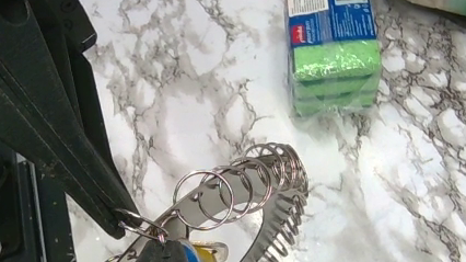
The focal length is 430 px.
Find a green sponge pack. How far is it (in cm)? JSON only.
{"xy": [334, 57], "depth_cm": 37.0}
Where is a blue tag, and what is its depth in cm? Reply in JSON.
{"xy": [328, 4], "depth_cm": 39.6}
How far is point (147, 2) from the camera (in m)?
0.557
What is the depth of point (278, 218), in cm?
19.4
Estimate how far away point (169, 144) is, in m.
0.446
